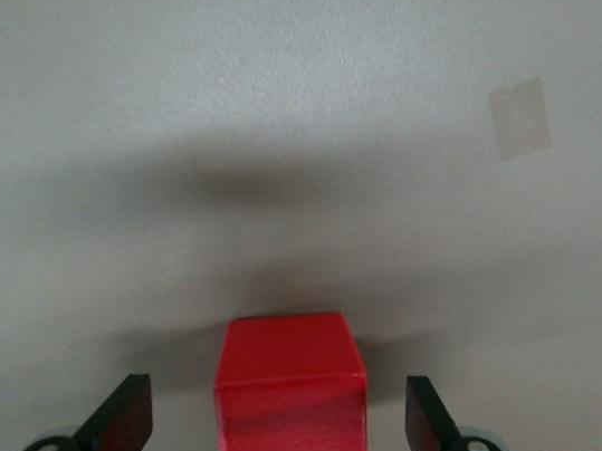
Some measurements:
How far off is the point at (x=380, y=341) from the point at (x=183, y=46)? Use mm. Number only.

144

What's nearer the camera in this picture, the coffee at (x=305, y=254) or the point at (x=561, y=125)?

No coffee in this image

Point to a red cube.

(x=289, y=395)

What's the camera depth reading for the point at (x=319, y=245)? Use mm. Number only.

179

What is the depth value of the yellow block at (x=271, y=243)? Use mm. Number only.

No yellow block in this image

